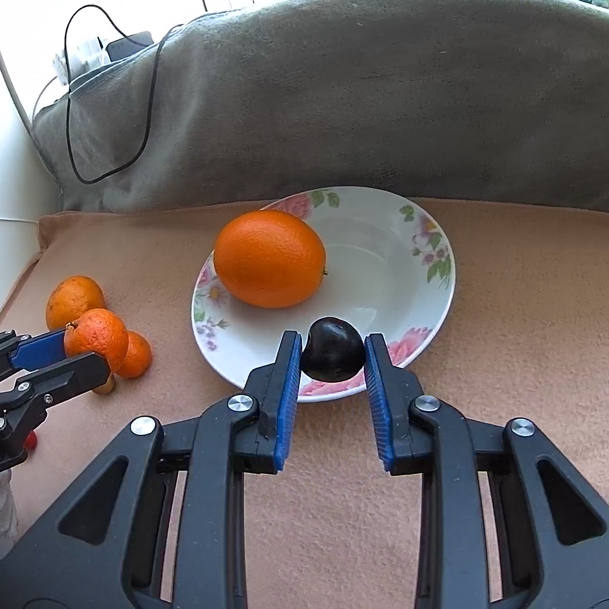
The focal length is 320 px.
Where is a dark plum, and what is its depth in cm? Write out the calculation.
Pixel: (333, 349)
Edges: (325, 382), (345, 321)
Span in the image = sqrt((345 - 325)^2 + (382 - 321)^2) = 64 px
Actual span ≈ 2.4 cm
Depth = focal length * actual span / span in the image = 320 * 2.4 / 64 = 12.0 cm
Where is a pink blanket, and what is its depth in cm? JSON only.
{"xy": [561, 307], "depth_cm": 17.6}
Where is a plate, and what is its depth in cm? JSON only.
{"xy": [436, 265], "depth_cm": 19.3}
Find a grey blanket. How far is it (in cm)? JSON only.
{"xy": [378, 88], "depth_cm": 19.5}
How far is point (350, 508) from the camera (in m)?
0.128
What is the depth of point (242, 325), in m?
0.211
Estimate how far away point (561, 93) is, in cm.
15.4
